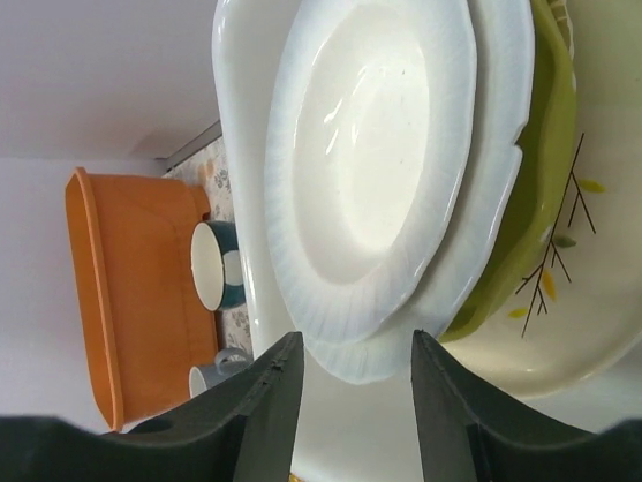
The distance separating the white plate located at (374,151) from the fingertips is 11.6cm.
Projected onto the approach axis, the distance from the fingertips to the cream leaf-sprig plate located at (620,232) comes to 4.6cm.
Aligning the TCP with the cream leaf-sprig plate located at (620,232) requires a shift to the right.
